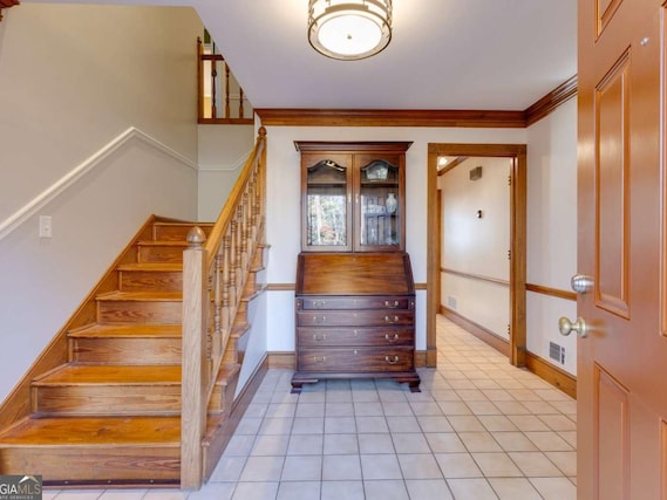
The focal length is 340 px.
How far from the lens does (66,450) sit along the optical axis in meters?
1.69

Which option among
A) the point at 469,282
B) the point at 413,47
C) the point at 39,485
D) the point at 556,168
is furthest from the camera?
the point at 469,282

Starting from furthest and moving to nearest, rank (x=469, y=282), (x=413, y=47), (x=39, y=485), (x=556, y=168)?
(x=469, y=282) > (x=556, y=168) > (x=413, y=47) > (x=39, y=485)

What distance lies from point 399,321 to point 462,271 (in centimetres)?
235

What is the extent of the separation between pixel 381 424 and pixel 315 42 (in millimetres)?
2268

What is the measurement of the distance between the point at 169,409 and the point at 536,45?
10.1ft

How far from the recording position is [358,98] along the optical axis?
9.58ft

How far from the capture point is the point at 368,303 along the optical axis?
2.80 metres

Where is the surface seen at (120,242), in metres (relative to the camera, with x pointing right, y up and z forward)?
(-1.67, 0.05, 2.73)

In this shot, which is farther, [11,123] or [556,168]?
[556,168]

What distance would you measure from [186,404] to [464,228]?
13.3 feet

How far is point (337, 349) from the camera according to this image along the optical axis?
279 cm

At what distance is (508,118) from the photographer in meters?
3.18

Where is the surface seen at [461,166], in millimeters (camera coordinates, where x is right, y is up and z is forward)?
(1809, 1173, 4785)

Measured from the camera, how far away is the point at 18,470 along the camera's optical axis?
1.68m

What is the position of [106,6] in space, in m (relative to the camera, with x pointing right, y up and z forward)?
(-1.67, 1.80, 2.58)

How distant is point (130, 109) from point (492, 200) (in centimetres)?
367

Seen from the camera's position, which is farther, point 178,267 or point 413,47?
point 178,267

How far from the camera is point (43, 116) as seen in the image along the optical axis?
202 cm

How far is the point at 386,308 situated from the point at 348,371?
0.60 meters

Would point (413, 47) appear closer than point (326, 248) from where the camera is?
Yes

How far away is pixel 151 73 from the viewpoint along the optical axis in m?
3.21

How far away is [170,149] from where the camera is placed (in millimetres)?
3497
